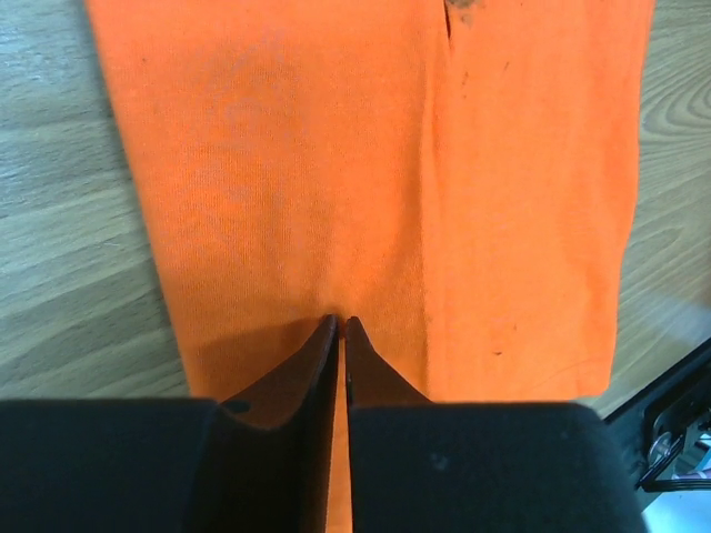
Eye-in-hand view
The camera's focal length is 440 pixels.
which nearer point (462, 108) or point (302, 90)	Point (302, 90)
point (522, 136) range from camera	6.8 inches
estimated 3D distance, point (133, 393) to point (462, 108)	5.6 inches
direct distance point (302, 90)–point (407, 324)	3.7 inches
direct distance point (206, 80)–point (628, 295)	9.9 inches
camera depth of point (628, 295)	10.0 inches
camera-to-point (407, 324) distance	6.7 inches
